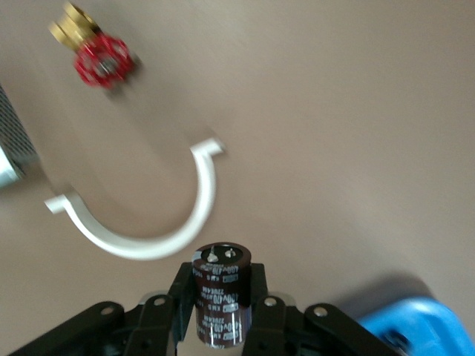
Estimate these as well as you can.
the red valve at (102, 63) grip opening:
4.8 cm.
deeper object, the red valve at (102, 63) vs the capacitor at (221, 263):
The red valve.
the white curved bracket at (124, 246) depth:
31.4 cm.
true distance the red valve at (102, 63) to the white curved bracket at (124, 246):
18.7 cm.
